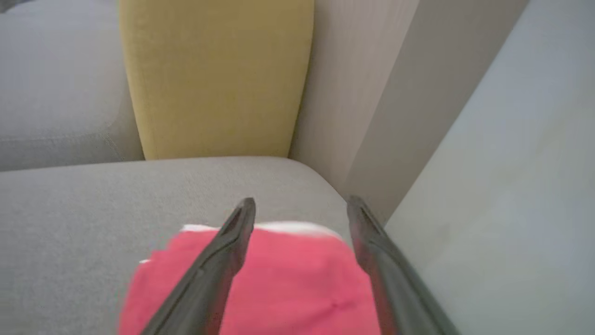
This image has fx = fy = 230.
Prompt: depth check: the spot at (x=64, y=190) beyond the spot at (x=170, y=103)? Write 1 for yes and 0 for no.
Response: 0

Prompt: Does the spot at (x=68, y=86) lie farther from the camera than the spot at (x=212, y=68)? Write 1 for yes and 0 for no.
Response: 1

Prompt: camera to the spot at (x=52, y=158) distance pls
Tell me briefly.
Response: About 36.6 centimetres.

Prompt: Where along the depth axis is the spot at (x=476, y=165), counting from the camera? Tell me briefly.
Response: 40.0 centimetres, roughly.

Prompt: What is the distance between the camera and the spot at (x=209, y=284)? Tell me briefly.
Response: Approximately 6.8 centimetres.

